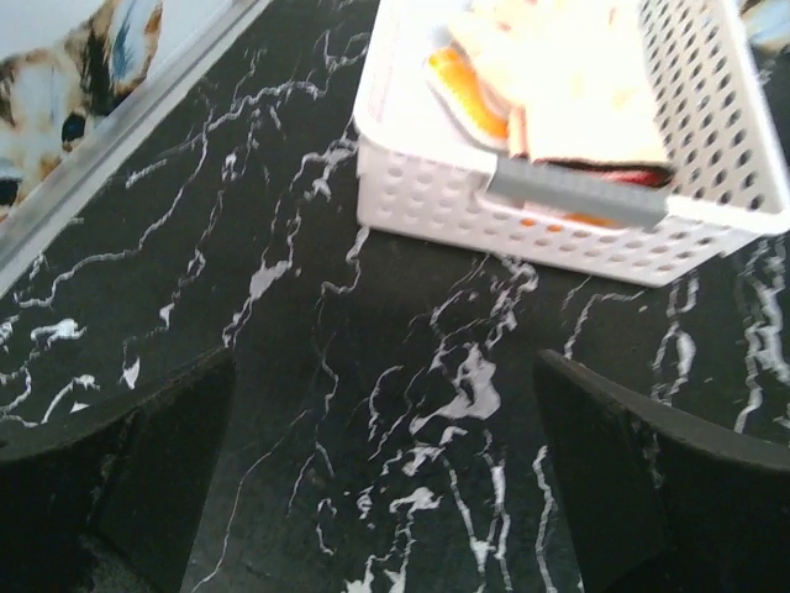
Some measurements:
the white storage basket at (x=428, y=185) offset left or right (cm; count right as positive) ... 2.1
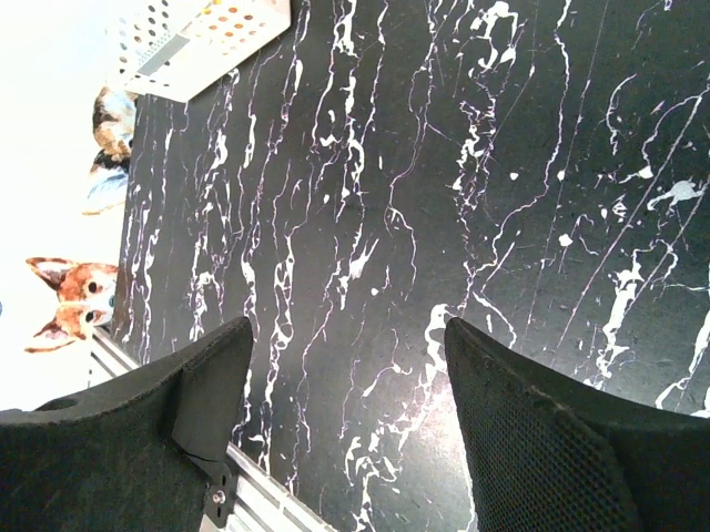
the white storage basket at (x=175, y=44) offset left or right (cm; use signs: + is right) ... -15.5
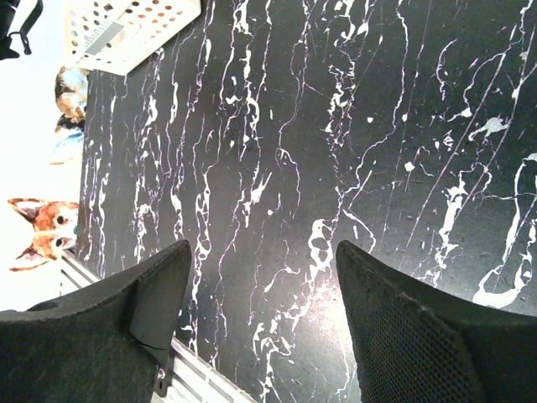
the white storage basket at (x=112, y=35) offset left or right (cm; positive means right) ... -18.2
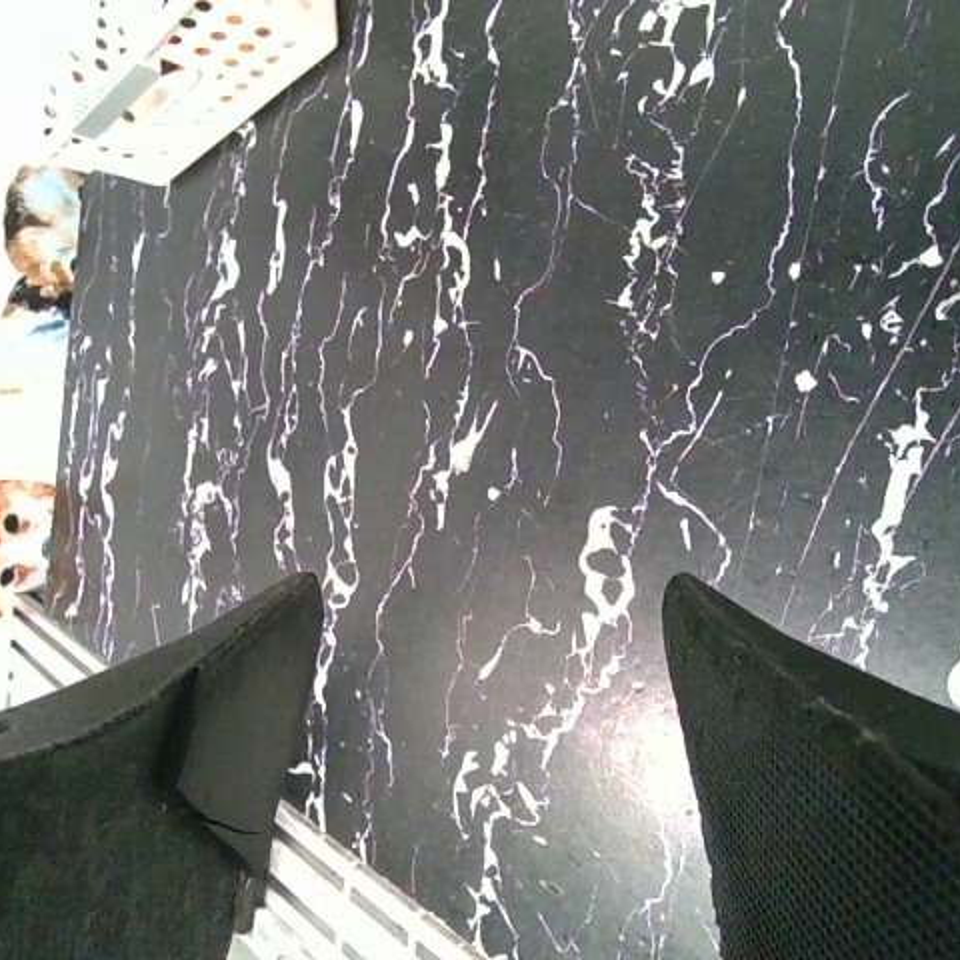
the white storage basket at (x=169, y=75) offset left or right (cm; use signs: + is right) ... -17.1
